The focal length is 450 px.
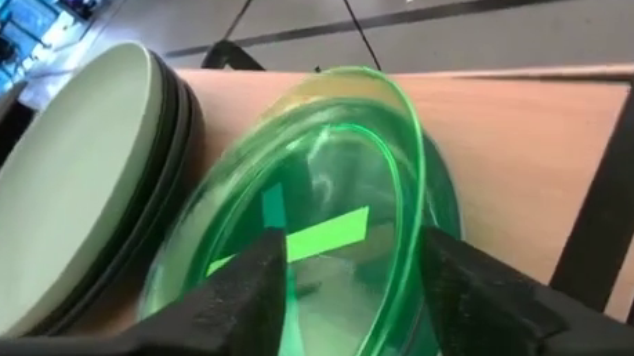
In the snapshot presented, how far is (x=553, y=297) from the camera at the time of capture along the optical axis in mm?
70

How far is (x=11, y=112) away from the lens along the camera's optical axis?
95.2 centimetres

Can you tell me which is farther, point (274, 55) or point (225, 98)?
point (274, 55)

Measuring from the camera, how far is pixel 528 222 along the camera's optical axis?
0.143 meters

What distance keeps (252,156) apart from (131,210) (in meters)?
0.064

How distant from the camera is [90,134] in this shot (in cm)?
32.3

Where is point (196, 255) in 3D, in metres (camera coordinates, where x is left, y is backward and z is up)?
(0.058, -0.218, -0.038)

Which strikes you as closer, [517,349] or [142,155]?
[517,349]

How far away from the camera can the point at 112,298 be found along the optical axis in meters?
0.233

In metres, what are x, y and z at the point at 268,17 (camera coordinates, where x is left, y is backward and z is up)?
(0.300, -2.753, 0.998)

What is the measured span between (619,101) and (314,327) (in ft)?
0.424

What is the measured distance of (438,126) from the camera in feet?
0.609

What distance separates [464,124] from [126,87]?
234 millimetres

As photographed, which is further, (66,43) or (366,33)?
(66,43)

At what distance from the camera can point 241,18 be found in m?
2.992

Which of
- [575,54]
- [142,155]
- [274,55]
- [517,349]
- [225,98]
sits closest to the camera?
[517,349]

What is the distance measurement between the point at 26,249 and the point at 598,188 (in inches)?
12.97

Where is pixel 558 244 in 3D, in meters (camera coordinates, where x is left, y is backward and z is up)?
(-0.073, -0.135, -0.020)

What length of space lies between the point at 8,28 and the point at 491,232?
18.614 ft

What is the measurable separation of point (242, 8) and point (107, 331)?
3.087 m

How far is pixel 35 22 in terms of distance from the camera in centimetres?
464.1

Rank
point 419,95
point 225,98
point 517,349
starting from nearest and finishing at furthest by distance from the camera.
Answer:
point 517,349
point 419,95
point 225,98

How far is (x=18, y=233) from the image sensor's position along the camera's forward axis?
0.308 m
